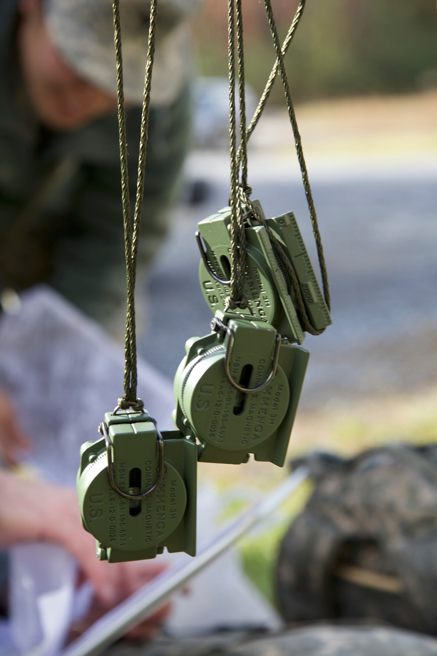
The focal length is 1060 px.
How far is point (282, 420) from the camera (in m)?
0.552
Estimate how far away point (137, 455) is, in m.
0.517
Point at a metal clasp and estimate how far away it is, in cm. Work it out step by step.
Location: (111, 472)
Edge pixels: (103, 422), (152, 492)
Size in pixels = sqrt((152 - 103)^2 + (492 - 422)^2) = 85 px
Physical size: about 4.2 cm
Distance = focal length * physical size / size in pixels = 1060 * 4.2 / 85 = 52.4 cm
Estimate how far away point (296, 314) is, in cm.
55.8
